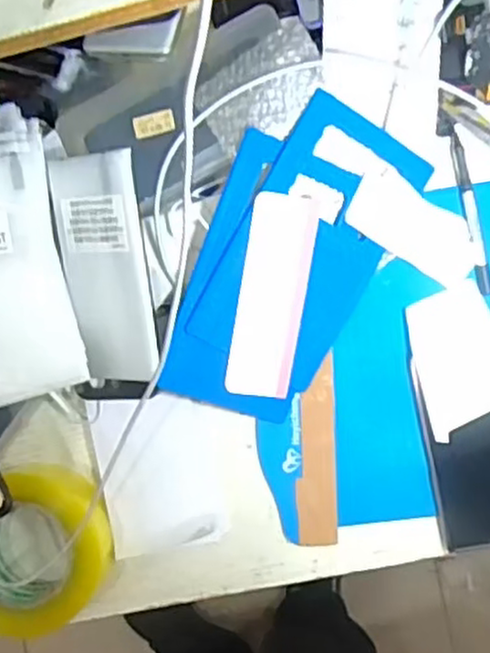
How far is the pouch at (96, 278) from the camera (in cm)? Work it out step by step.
Endpoints: (87, 153), (122, 381)
Physical size ≈ 16.9 cm
Apparent size = √((122 − 87)² + (381 − 153)²) = 231 px
Focal length ≈ 720 px
Depth = focal length × physical size / apparent size = 720 × 16.9 / 231 = 52.7 cm
